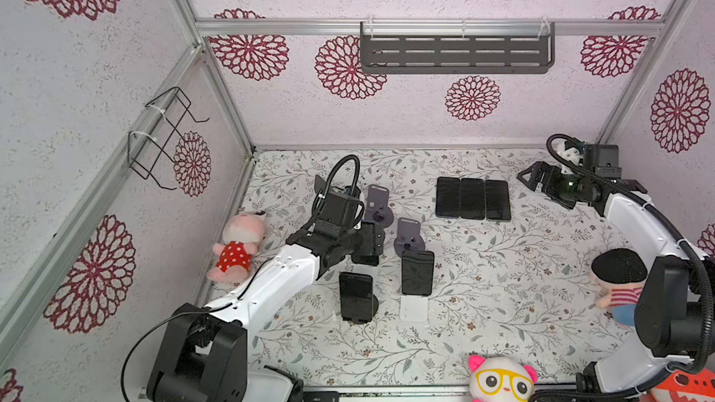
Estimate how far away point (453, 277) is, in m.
0.95
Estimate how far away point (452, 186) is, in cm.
112.8
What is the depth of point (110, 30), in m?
0.70
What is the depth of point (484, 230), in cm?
103.8
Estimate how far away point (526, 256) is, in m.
0.99
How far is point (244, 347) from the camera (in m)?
0.44
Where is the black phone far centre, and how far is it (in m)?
(449, 190), 1.130 m
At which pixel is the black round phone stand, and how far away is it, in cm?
(375, 305), 90.1 cm
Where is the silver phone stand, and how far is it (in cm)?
(373, 271), 94.7 cm
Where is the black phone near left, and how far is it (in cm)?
(357, 302), 97.3 cm
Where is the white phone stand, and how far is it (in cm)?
(413, 309), 89.2 cm
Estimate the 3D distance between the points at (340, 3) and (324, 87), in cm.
26.2
